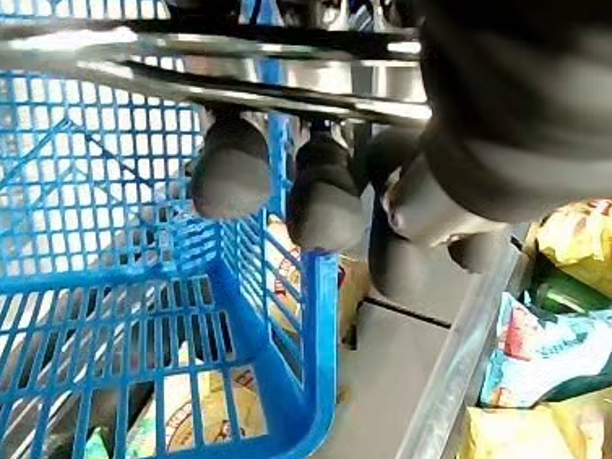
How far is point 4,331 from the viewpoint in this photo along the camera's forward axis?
33.4 centimetres

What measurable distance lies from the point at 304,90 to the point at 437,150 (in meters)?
0.043

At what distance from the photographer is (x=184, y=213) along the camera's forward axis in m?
0.394

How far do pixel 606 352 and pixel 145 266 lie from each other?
551mm

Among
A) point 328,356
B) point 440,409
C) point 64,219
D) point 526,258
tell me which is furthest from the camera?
point 526,258

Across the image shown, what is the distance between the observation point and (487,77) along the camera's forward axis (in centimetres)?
6.3

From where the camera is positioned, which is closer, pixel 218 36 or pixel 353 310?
pixel 218 36

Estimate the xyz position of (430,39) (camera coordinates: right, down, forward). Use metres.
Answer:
(0.016, -0.025, 0.068)

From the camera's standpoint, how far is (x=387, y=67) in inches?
4.52

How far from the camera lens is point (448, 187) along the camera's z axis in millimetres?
87

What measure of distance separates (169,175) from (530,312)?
0.453 m

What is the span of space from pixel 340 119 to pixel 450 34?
6.2cm

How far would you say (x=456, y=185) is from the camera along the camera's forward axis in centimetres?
8.5

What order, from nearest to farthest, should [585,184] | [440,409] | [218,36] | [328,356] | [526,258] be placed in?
1. [585,184]
2. [218,36]
3. [328,356]
4. [440,409]
5. [526,258]

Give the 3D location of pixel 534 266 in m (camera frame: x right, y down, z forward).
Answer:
(0.332, 0.055, 0.730)

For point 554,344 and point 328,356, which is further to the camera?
point 554,344

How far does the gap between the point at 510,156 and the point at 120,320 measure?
0.336m

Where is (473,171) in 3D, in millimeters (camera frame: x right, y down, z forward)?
(26, -9, 78)

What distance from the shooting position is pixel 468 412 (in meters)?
0.538

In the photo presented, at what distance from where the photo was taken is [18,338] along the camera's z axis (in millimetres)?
362

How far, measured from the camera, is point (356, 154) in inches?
5.50

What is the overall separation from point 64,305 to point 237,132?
0.316m

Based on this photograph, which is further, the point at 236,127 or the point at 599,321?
the point at 599,321
